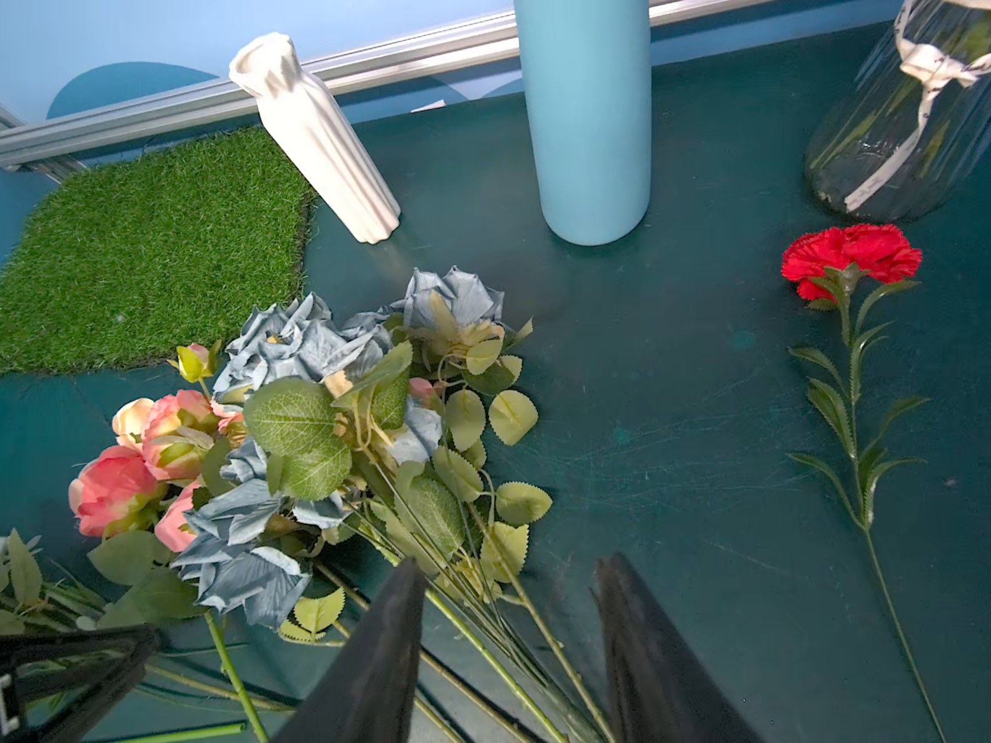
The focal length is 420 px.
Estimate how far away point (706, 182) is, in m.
0.396
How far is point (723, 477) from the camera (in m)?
0.292
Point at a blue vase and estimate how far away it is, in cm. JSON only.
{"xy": [587, 127], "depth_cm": 28.1}
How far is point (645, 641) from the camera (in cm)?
7.1
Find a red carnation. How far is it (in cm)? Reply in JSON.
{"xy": [850, 254], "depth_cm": 28.4}
